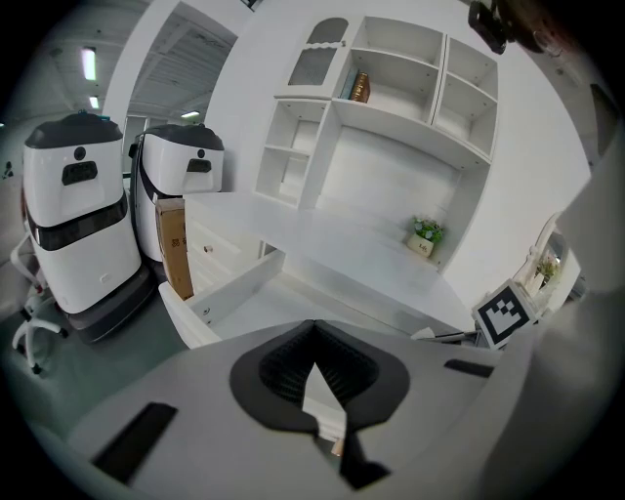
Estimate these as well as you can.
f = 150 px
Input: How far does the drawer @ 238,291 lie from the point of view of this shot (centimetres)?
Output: 27.1cm
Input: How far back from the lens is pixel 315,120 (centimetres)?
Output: 66.5cm
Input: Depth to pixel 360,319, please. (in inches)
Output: 14.1in
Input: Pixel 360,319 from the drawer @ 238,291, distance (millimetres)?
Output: 304mm
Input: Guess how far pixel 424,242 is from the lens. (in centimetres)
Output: 60.3cm
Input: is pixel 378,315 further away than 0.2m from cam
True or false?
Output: true
